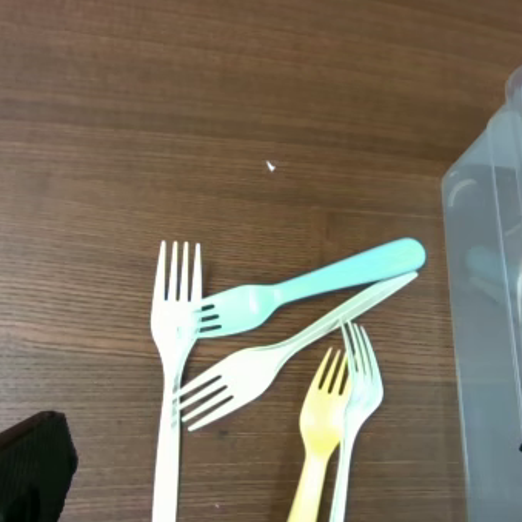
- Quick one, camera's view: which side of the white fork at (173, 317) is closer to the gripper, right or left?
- right
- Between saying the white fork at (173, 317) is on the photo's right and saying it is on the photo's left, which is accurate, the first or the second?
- the second
